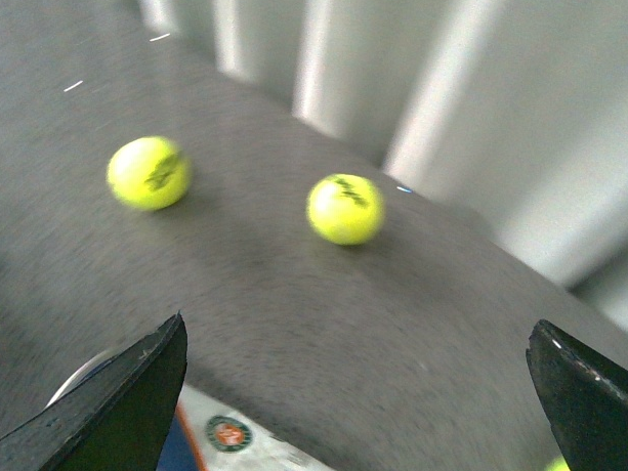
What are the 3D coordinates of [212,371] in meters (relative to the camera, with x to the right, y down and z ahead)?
(-0.081, 0.109, 0.326)

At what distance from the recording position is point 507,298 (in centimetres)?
40.6

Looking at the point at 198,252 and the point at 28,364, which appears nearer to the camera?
the point at 28,364

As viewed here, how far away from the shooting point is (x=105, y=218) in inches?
15.79

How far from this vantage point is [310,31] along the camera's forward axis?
42.0cm

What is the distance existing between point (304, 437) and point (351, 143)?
13.97 inches

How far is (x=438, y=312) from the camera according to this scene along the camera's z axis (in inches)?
15.18

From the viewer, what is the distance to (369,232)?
38.9cm

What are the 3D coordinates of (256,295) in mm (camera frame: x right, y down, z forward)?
(-52, 55, 372)

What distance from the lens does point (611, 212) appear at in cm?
36.2

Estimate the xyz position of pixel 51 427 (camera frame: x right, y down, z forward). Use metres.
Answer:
(-0.042, 0.031, 0.065)

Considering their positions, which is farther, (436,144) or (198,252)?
(436,144)

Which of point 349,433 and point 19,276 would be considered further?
point 19,276

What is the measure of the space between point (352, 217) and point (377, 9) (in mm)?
209

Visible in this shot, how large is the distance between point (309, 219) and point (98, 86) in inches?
12.97

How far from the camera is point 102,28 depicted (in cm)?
59.8

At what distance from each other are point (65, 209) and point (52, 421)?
1.299ft

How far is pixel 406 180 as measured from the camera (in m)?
0.482

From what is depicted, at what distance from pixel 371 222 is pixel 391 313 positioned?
87mm

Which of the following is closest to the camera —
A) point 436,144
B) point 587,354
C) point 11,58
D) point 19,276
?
point 587,354

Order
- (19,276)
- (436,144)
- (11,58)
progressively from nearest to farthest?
(19,276), (436,144), (11,58)

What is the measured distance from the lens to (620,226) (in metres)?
0.375
